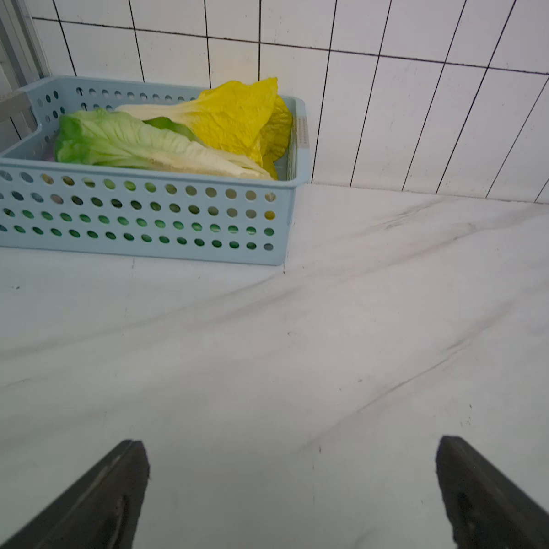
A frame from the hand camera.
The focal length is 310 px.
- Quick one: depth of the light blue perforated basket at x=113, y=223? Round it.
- Its depth is about 26 centimeters.
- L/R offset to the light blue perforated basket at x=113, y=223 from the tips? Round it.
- I'd say 14 centimeters to the left.
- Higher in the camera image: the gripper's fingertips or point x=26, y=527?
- The gripper's fingertips are higher in the camera image.
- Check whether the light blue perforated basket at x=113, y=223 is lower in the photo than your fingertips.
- No.
